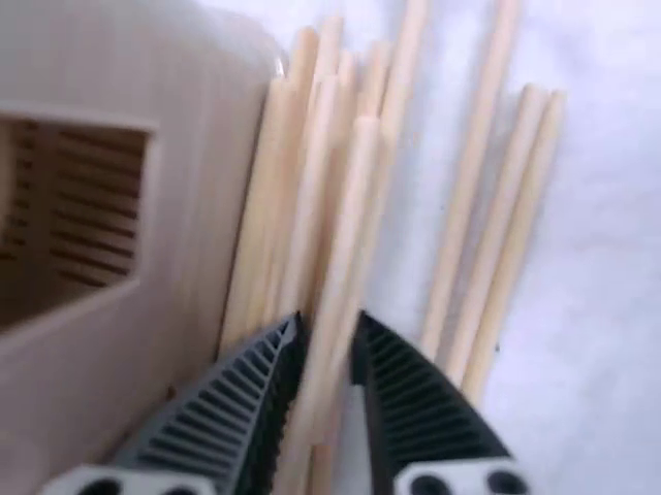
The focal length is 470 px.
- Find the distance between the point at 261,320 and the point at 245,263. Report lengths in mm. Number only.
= 16
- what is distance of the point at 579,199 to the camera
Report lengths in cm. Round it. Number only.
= 11
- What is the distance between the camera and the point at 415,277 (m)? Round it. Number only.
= 0.13
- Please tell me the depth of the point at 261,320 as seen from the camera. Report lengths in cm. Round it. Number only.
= 12
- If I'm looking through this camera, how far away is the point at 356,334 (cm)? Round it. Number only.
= 12
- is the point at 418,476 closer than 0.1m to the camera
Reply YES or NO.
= YES
